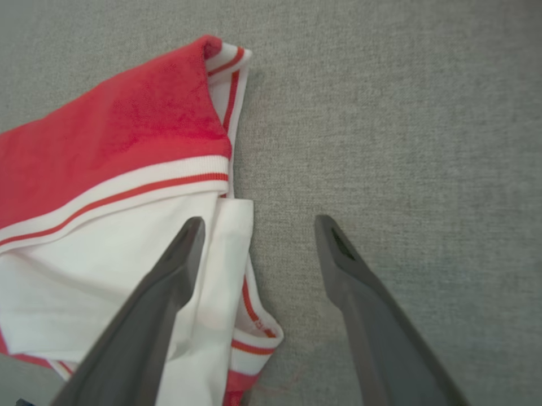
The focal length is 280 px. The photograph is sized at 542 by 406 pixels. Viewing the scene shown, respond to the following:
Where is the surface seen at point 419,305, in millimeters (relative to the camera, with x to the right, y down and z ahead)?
(56, 39, 110)

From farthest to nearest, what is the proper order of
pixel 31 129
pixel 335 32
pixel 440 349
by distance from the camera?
pixel 31 129 → pixel 335 32 → pixel 440 349

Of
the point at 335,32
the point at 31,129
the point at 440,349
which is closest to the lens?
the point at 440,349

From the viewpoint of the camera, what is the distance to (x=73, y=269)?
0.424 feet

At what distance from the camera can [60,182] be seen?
14.7 centimetres

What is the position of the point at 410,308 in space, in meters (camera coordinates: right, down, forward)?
(0.053, 0.040, 0.110)

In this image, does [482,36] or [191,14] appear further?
[191,14]

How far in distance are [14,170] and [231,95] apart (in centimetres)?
14.7

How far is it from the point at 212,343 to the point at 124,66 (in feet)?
0.542

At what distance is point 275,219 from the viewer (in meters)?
0.126

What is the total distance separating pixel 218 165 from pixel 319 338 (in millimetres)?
85

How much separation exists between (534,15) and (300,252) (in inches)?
5.25

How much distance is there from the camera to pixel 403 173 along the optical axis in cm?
11.6

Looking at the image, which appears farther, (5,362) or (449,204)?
(5,362)

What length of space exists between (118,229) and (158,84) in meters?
0.070

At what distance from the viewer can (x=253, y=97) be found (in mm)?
137

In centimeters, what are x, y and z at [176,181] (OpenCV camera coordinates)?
(-4.3, -1.0, 12.3)

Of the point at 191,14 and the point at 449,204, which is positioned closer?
the point at 449,204

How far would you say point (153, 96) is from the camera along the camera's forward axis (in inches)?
4.78

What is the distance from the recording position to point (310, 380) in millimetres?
119

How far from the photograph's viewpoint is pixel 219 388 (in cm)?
10.8

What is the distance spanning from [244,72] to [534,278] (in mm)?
142

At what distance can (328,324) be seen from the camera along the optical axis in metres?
0.117
